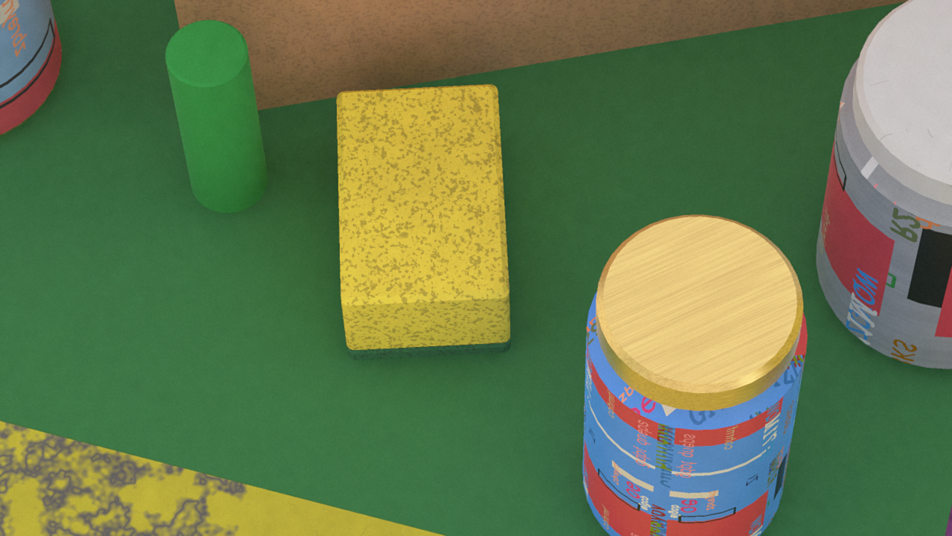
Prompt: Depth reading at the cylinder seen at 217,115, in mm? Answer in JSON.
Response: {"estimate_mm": 923}

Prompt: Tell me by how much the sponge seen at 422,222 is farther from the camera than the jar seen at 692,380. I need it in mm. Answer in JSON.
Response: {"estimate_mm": 126}

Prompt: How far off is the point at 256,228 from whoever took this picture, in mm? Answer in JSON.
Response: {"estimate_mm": 973}

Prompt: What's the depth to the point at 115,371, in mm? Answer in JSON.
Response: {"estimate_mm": 945}

